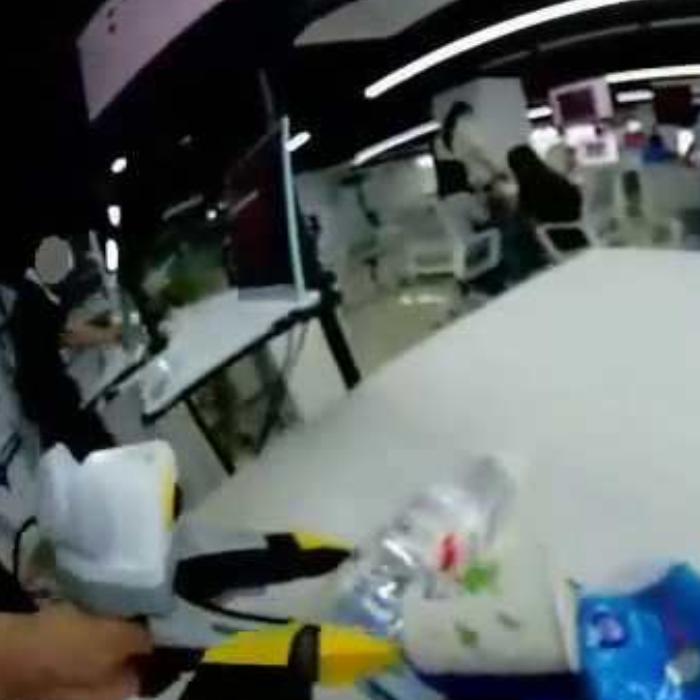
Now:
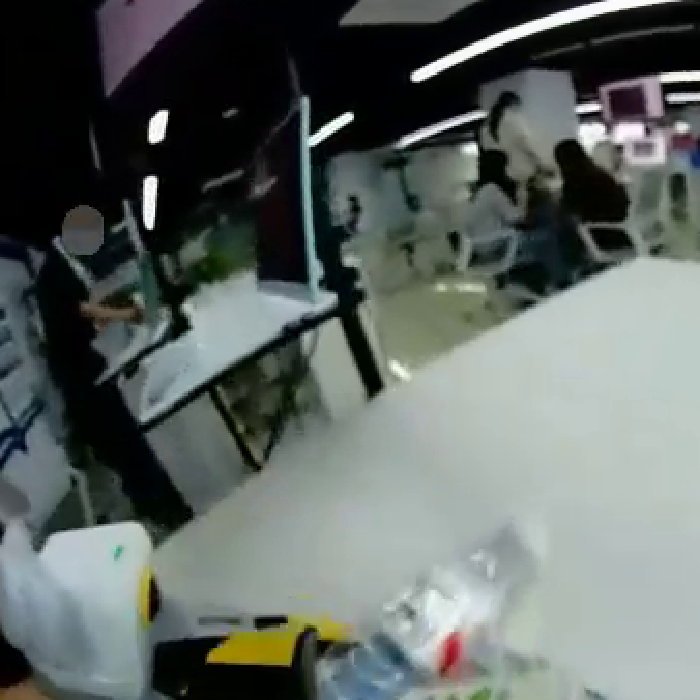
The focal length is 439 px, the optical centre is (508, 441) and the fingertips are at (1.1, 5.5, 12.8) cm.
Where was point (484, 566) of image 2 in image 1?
[469, 488]
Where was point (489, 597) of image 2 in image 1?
[477, 511]
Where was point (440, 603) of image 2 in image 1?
[434, 514]
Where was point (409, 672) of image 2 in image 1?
[411, 578]
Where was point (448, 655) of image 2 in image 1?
[446, 556]
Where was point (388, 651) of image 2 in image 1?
[388, 573]
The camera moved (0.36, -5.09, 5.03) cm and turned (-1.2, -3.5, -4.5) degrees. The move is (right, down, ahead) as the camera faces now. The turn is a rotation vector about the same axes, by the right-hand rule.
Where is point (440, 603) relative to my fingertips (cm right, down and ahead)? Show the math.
Match in image 1: (434, 514)
Lens distortion: too large to triangulate
Depth by eye ≈ 22.2 cm
Right of the camera ≈ -3.7 cm
Down from the camera ≈ 8.7 cm
Offset = (right, down, depth) - fingertips = (-3.7, 8.7, 22.2) - (1.1, 5.5, 12.8) = (-4.8, 3.2, 9.4) cm
If I closed now, would that point be between the fingertips? no
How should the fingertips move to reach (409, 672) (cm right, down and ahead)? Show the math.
Match in image 1: (411, 578)
Lens distortion: too large to triangulate
Depth by eye ≈ 23.7 cm
Right of the camera ≈ -6.1 cm
Down from the camera ≈ 14.1 cm
Offset = (right, down, depth) - fingertips = (-6.1, 14.1, 23.7) - (1.1, 5.5, 12.8) = (-7.2, 8.6, 10.9) cm
If I closed now, would that point be between the fingertips? no
